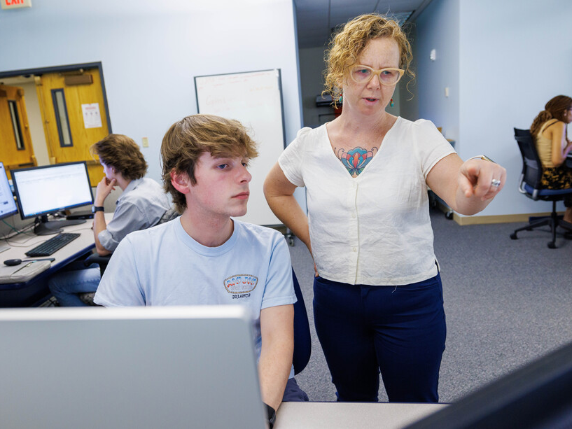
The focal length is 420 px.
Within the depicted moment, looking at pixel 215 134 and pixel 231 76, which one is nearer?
pixel 215 134

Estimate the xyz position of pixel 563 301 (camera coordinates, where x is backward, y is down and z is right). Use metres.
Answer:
(-2.59, 0.53, 1.70)

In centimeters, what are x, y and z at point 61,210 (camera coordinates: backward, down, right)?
(-270, -3, -146)

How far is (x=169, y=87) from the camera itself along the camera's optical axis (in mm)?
4464

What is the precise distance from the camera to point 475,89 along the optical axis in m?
4.23

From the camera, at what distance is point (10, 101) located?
18.4 ft

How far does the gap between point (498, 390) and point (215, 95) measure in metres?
4.40

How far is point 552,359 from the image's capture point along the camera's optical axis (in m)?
0.23

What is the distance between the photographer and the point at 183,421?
40 centimetres

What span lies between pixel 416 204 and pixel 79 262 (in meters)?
1.97

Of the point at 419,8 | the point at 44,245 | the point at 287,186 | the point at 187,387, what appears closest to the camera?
the point at 187,387

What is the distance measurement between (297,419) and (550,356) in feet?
1.98

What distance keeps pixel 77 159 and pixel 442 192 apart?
4708 mm

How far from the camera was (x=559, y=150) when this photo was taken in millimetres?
3524

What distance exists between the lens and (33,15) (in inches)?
172

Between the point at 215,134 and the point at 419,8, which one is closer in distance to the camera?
the point at 215,134

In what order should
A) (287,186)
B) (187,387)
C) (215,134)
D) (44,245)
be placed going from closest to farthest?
(187,387) → (215,134) → (287,186) → (44,245)

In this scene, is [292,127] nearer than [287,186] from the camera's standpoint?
No

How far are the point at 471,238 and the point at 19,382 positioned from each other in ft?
13.5

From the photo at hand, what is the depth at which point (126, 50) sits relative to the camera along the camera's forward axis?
14.4 ft

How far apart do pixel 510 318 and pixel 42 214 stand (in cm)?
286

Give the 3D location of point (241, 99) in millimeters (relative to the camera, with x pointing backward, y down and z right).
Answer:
(-4294, -1185, -462)

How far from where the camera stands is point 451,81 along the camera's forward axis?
4.54 meters
